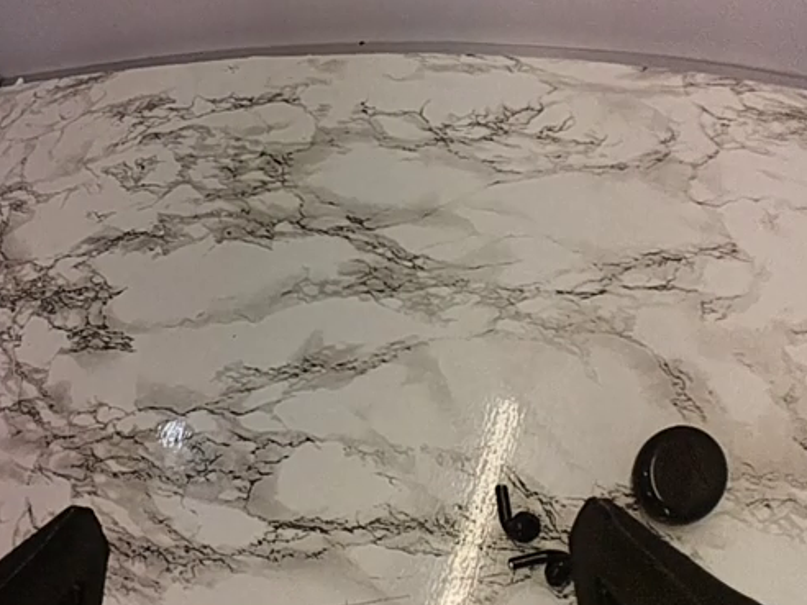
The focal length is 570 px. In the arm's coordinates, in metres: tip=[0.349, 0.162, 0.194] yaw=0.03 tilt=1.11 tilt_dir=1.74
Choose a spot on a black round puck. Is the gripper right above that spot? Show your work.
Black round puck: at (679, 473)
Spot straight below the gripper: (442, 588)
Offset right in the image ≈ 0.120 m
Offset up in the image ≈ 0.034 m
Image right, in the arm's axes = (cos(yaw), sin(yaw)) = (cos(0.03), sin(0.03)) = (1.000, 0.030)
Image up, in the arm's axes = (-sin(yaw), cos(yaw)) = (-0.030, 1.000)
Move = offset right × image right + offset up × image up = 0.120 × (1.000, 0.030) + 0.034 × (-0.030, 1.000) = (0.119, 0.038) m
New position = tip + move = (0.349, 0.162) + (0.119, 0.038) = (0.468, 0.200) m
Length of the move = √(0.119² + 0.038²) = 0.125 m
Lined up (within 0.02 m)? 0.125 ≥ 0.02, so no
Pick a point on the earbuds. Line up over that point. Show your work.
Earbuds: at (517, 522)
Spot straight below the gripper: (442, 588)
Offset right in the image ≈ 0.039 m
Offset up in the image ≈ 0.028 m
Image right, in the arm's axes = (cos(yaw), sin(yaw)) = (cos(0.03), sin(0.03)) = (1.000, 0.030)
Image up, in the arm's axes = (-sin(yaw), cos(yaw)) = (-0.030, 1.000)
Move = offset right × image right + offset up × image up = 0.039 × (1.000, 0.030) + 0.028 × (-0.030, 1.000) = (0.038, 0.029) m
New position = tip + move = (0.349, 0.162) + (0.038, 0.029) = (0.387, 0.191) m
Length of the move = √(0.038² + 0.029²) = 0.048 m
Lined up before moving (within 0.02 m)? 0.048 ≥ 0.02, so no
